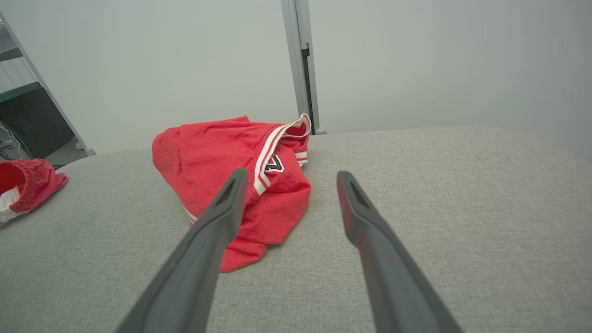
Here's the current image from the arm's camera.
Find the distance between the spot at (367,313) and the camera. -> 17.5 centimetres
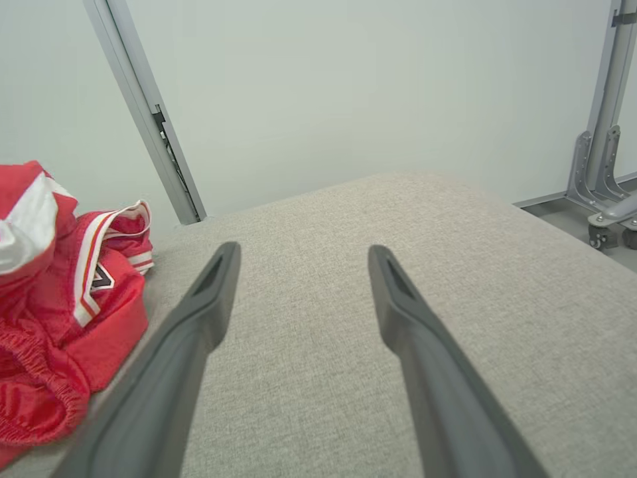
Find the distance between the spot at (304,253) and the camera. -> 32.9 centimetres
